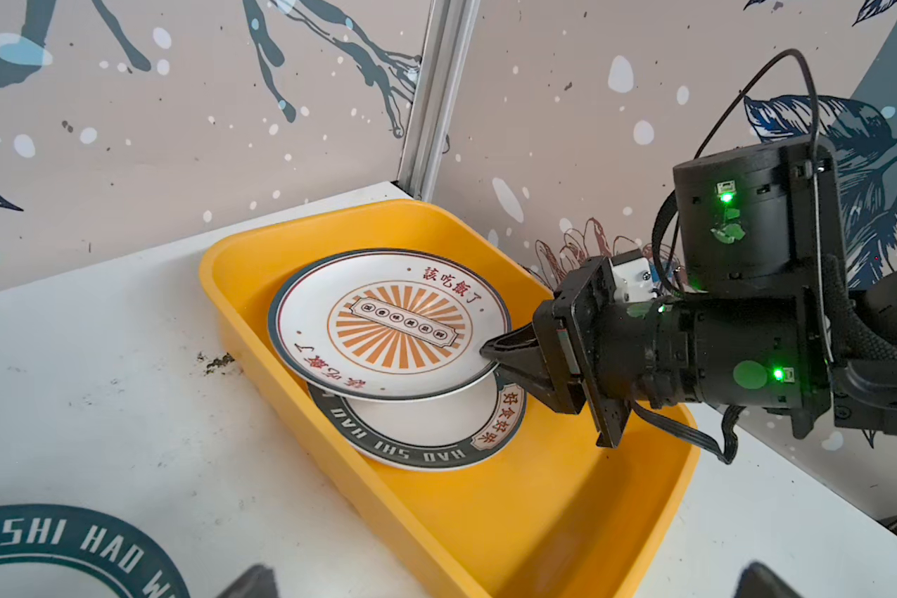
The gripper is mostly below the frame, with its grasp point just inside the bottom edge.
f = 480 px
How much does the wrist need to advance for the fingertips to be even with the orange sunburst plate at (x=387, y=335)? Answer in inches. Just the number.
10.5
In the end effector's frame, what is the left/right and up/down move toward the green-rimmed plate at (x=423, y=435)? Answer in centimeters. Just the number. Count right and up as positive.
(-5.7, -14.9)
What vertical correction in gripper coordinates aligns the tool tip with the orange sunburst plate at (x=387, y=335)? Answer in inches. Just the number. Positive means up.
-3.7
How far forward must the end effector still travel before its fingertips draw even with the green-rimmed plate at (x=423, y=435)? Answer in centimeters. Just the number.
22.1
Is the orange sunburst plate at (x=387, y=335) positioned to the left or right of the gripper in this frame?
left
